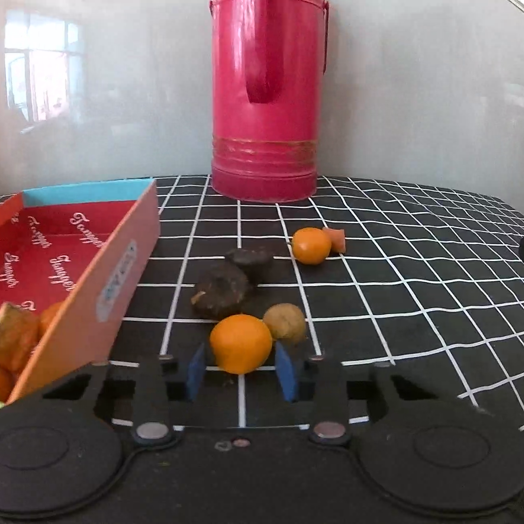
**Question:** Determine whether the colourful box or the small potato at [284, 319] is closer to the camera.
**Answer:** The small potato.

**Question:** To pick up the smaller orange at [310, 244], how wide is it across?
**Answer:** 33 mm.

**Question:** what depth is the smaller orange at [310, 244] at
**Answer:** 234 mm.

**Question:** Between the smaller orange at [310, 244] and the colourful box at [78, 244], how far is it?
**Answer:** 219 mm.

